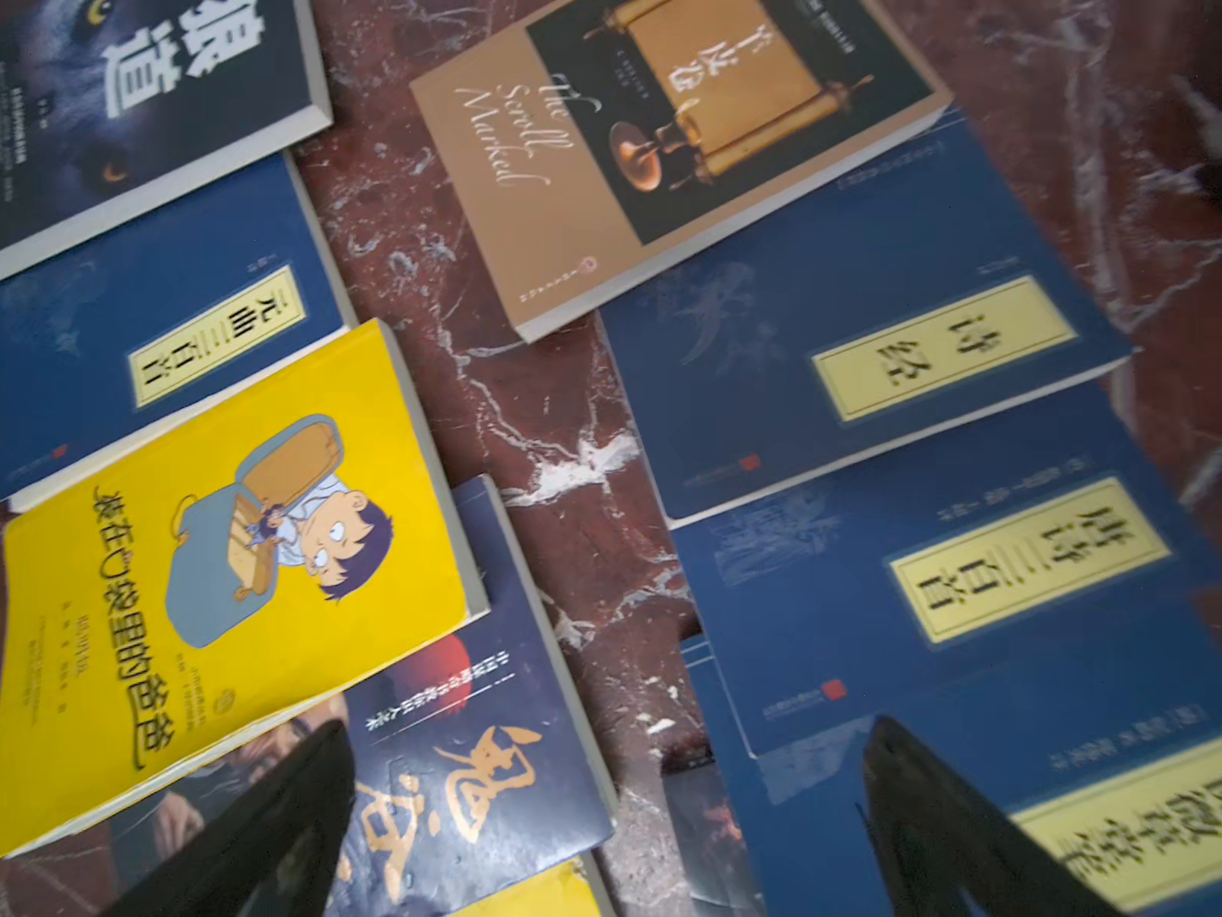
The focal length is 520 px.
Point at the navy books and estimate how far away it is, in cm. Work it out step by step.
Position in the image: (867, 348)
Opposite edges: (624, 387), (1040, 236)
Size in pixels = √((1040 - 624)² + (387 - 236)²) = 443 px
Real size ≈ 18.3 cm
Distance = focal length · real size / size in pixels = 520 · 18.3 / 443 = 21.5 cm
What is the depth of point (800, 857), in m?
0.185
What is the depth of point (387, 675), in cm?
22.6
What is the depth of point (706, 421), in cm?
21.7
